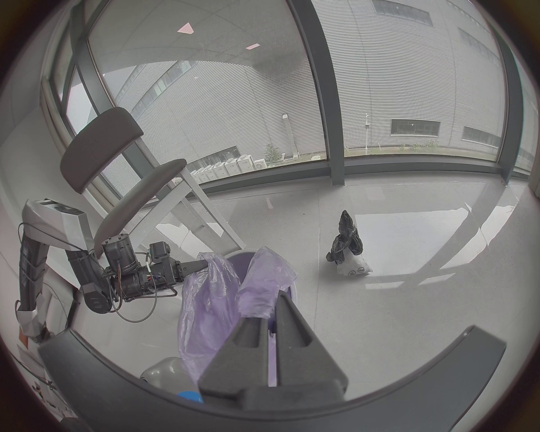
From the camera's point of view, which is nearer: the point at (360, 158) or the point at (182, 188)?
the point at (182, 188)
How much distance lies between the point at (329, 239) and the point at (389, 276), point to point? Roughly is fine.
10in
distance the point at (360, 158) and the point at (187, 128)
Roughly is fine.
40in
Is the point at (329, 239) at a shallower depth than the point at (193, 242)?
yes
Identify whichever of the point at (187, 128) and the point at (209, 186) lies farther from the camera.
the point at (209, 186)
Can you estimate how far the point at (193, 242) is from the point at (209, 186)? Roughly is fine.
18in
